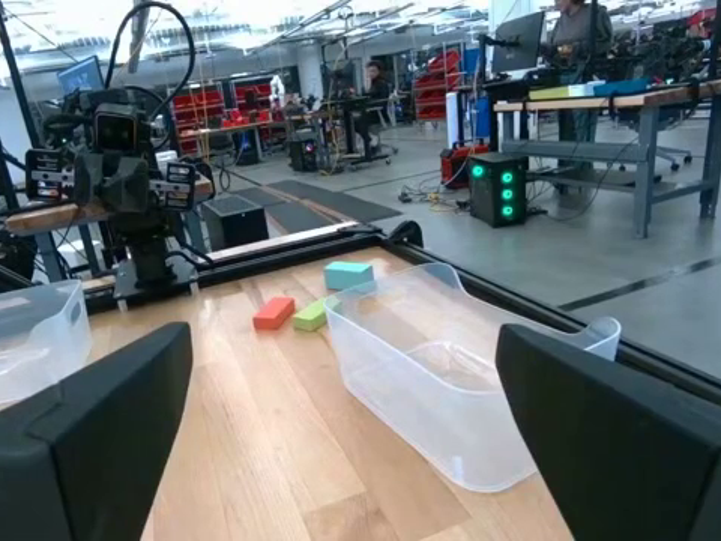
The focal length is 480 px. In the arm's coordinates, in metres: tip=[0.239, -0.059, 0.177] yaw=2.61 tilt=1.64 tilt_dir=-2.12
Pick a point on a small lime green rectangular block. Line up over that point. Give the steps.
Small lime green rectangular block: pixel (311, 317)
Where the gripper would land: below the picture
Gap right in the picture ≈ -0.017 m
Gap up in the picture ≈ 0.410 m
Picture right, in the arm's axes = (cos(yaw), sin(yaw)) = (cos(2.61), sin(2.61)) = (-0.862, 0.507)
Picture up, in the arm's axes = (-sin(yaw), cos(yaw)) = (-0.507, -0.862)
Move = gap right · picture right + gap up · picture up = -0.017 · (-0.862, 0.507) + 0.410 · (-0.507, -0.862) = (-0.193, -0.362) m
Target = tip + move = (0.239, -0.059) + (-0.193, -0.362) = (0.046, -0.421) m
Length of the move = √((-0.193)² + (-0.362)²) = 0.410 m
Already lined up (within 0.02 m)? 0.410 ≥ 0.02, so no
